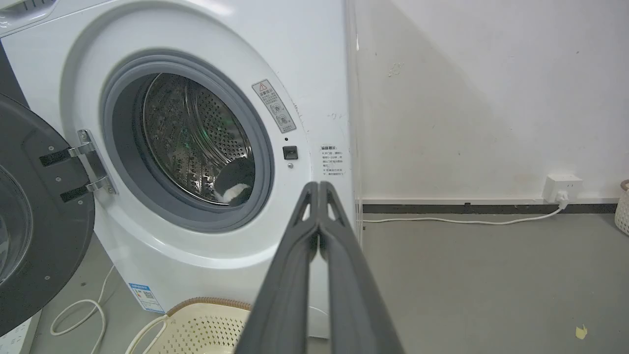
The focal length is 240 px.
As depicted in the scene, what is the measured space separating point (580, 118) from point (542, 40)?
0.28m

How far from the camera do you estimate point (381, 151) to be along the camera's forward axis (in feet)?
2.89

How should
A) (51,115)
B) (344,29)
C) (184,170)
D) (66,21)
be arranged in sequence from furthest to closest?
(184,170)
(51,115)
(66,21)
(344,29)

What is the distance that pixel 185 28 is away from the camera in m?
0.33

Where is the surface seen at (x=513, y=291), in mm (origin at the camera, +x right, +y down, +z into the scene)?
(527, 312, 610)

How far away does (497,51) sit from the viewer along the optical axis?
68.3 cm

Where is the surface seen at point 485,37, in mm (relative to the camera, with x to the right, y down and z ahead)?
(496, -394, 675)

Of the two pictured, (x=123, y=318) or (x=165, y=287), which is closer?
(x=165, y=287)

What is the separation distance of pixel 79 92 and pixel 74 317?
2.369 ft

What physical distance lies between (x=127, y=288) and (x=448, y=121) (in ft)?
3.94

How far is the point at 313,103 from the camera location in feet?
1.05

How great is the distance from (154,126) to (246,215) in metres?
0.29

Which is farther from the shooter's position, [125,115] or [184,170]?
[184,170]

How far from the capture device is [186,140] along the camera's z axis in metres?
0.56

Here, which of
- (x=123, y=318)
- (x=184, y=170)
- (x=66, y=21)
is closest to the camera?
(x=66, y=21)

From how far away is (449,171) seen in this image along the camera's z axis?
856 mm

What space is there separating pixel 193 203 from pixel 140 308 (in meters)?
0.44

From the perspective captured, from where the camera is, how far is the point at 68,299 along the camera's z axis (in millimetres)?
755

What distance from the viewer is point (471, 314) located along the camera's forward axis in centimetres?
57.5

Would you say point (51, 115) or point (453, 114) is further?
point (453, 114)

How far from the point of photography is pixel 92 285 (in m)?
0.80

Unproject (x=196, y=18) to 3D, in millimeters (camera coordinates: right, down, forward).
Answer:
(-158, -209, 318)

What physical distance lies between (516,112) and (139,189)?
1052 millimetres
